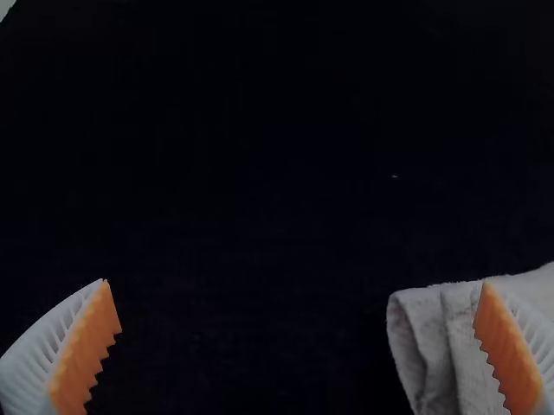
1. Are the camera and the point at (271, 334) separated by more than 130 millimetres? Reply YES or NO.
YES.
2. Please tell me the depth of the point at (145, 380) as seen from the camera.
Maybe 184 millimetres.
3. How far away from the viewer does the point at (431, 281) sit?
It's 228 millimetres away.
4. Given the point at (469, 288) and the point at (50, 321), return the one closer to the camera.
The point at (50, 321).
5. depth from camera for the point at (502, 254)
It's roughly 241 millimetres from the lens.
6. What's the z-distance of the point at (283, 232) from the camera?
Approximately 234 millimetres.
